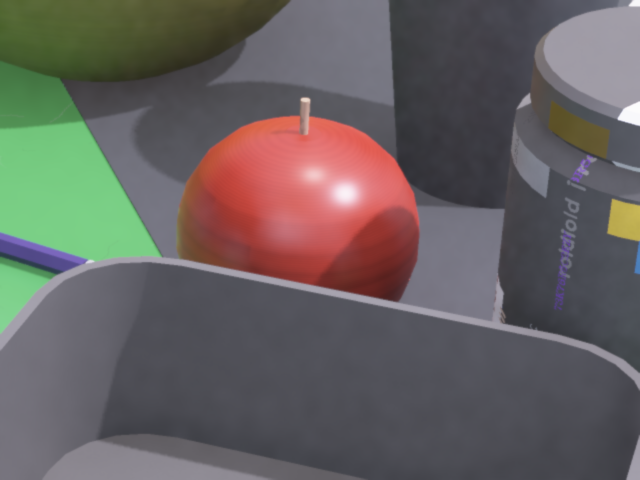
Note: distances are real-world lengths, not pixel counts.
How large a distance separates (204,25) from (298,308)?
0.206 m

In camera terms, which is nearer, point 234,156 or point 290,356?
point 290,356

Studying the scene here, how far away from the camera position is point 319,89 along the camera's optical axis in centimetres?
75.1

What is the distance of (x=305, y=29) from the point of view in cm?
79.7

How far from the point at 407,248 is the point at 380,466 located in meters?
0.069

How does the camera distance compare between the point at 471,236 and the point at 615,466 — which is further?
the point at 471,236

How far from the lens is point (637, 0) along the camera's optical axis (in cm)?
81.3

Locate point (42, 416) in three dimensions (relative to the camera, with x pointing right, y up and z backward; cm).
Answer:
(-6.9, -4.4, -52.6)

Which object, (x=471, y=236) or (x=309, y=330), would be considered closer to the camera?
(x=309, y=330)

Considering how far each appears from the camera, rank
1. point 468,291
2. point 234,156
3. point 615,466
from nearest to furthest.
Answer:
point 615,466
point 234,156
point 468,291

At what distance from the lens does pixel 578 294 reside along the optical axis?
516mm

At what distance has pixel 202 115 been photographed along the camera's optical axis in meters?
0.728

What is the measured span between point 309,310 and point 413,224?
0.070 meters

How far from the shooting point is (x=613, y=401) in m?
0.503

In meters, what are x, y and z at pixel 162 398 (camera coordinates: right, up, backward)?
(-0.041, -0.041, -0.549)

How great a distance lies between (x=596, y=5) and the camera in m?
0.648

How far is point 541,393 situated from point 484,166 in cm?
16.8

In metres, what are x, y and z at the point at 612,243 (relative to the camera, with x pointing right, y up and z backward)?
(0.070, -0.001, -0.505)

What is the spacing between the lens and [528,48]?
0.645m

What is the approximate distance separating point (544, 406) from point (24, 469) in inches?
5.08

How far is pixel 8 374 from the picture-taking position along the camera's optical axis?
0.498 meters

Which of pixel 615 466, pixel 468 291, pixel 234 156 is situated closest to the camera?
pixel 615 466

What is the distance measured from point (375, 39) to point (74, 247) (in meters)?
0.192
